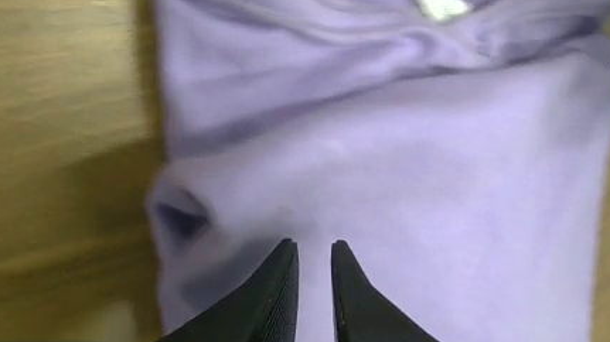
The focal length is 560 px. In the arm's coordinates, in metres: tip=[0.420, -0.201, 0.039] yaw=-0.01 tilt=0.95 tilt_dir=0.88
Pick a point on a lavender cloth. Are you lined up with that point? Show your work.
Lavender cloth: at (336, 115)
Where the gripper would land if it went straight down: (280, 231)
Gap right in the image ≈ 0.022 m
Gap up in the image ≈ 0.032 m
Image right, in the arm's axes = (cos(yaw), sin(yaw)) = (cos(-0.01), sin(-0.01)) = (1.000, -0.010)
Image up, in the arm's axes = (-sin(yaw), cos(yaw)) = (0.010, 1.000)
Move = gap right × image right + gap up × image up = 0.022 × (1.000, -0.010) + 0.032 × (0.010, 1.000) = (0.022, 0.032) m
Goal = tip + move = (0.420, -0.201) + (0.022, 0.032) = (0.442, -0.169) m
Length of the move = √(0.022² + 0.032²) = 0.039 m
Lined up (within 0.02 m)? 0.039 ≥ 0.02, so no
